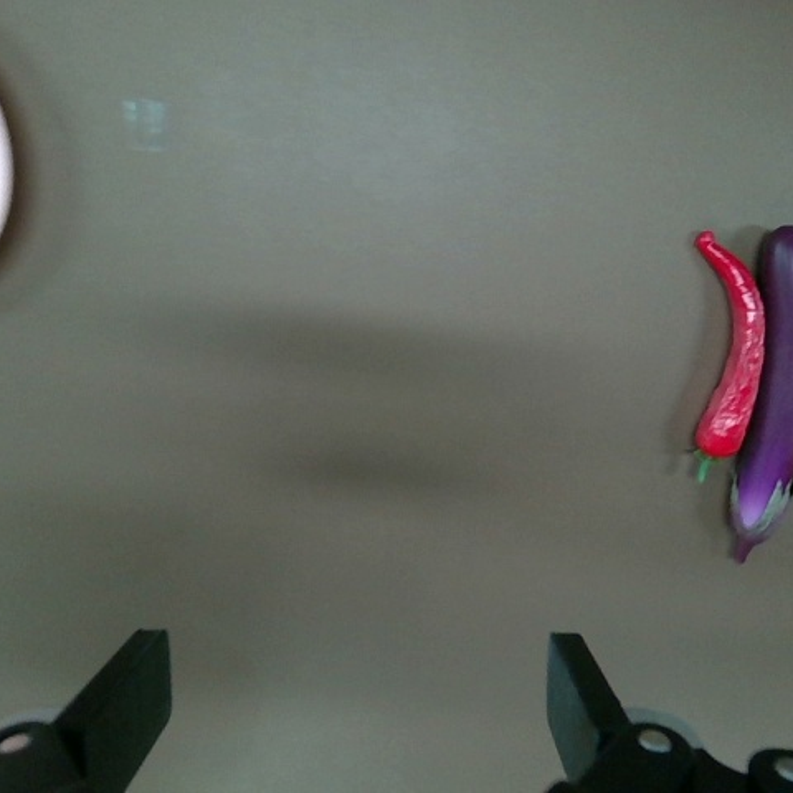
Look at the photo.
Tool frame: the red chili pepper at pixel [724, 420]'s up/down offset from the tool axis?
2.4 cm up

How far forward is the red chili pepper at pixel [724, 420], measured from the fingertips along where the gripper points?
~29.6 cm

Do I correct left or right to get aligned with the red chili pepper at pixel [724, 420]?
Right

